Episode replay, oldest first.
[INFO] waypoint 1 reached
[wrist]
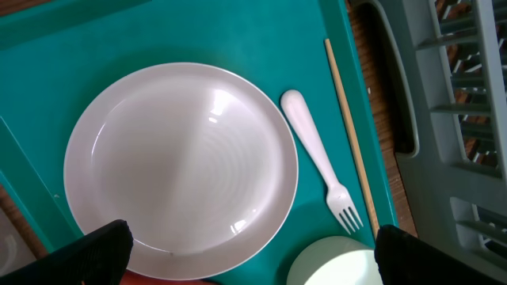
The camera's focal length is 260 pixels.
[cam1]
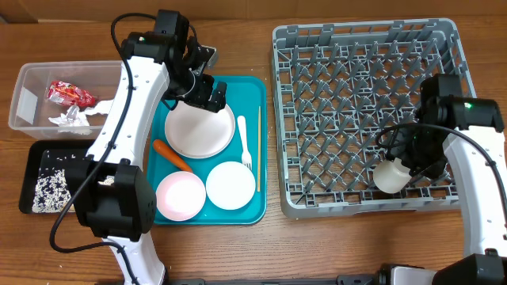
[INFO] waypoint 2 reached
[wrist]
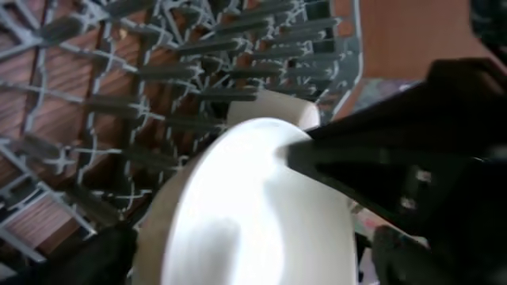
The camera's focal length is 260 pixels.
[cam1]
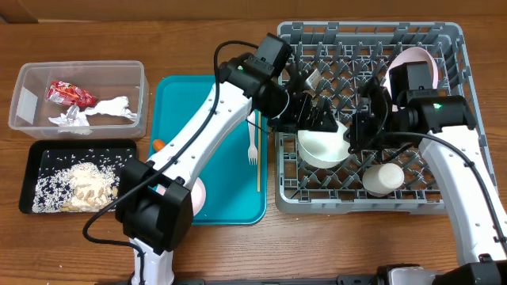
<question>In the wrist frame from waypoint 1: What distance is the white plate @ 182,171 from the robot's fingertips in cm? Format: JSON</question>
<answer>{"value_cm": 14.5}</answer>
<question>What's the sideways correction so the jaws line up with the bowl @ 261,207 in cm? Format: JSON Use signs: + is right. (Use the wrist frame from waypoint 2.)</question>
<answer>{"right_cm": 0.5}</answer>
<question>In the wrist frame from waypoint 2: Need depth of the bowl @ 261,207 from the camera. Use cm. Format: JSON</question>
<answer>{"value_cm": 15.0}</answer>
